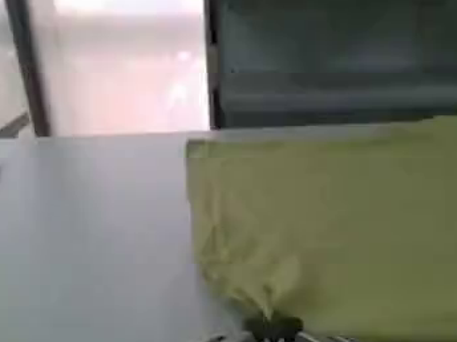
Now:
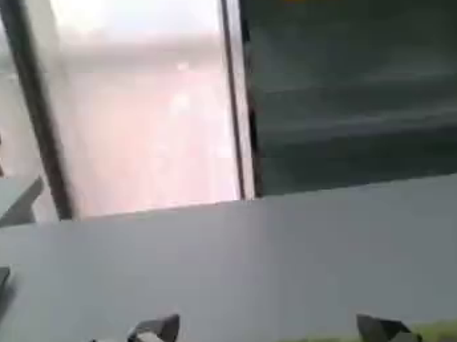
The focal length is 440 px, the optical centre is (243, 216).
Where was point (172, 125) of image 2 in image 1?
[154, 96]
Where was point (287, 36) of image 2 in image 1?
[262, 20]
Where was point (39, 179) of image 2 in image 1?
[25, 114]
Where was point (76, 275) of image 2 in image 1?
[46, 164]
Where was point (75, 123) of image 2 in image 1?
[64, 89]
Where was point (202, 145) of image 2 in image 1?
[182, 117]
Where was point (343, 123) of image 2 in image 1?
[299, 97]
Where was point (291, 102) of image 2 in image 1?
[260, 79]
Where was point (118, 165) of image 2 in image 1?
[103, 130]
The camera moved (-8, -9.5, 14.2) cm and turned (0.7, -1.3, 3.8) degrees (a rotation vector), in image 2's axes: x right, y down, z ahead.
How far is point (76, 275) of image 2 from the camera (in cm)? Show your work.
In image 1: (46, 164)
Lens distortion: small
Corrected for the turn = (46, 164) rotated by (-0.7, 1.3, -3.8) degrees = (55, 183)
Shift in y = 183 − 275 = -92 px
Pixels from centre = 183 − 216 = -33 px
Depth = (focal length × move down − pixels from centre × move ahead) ÷ shift = (440 × (-9.5) − (-33) × 14.2) ÷ (-92) = (-4180 − (-468.6)) ÷ (-92) = -3711.4 ÷ (-92) = 40.3 cm
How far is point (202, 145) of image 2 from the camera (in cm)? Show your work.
In image 1: (182, 117)
Lens distortion: small
Corrected for the turn = (182, 117) rotated by (-0.7, 1.3, -3.8) degrees = (186, 127)
Shift in y = 127 − 145 = -18 px
Pixels from centre = 127 − 216 = -89 px
Depth = (focal length × move down − pixels from centre × move ahead) ÷ shift = (440 × (-9.5) − (-89) × 14.2) ÷ (-18) = (-4180 − (-1263.8)) ÷ (-18) = -2916.2 ÷ (-18) = 162.0 cm
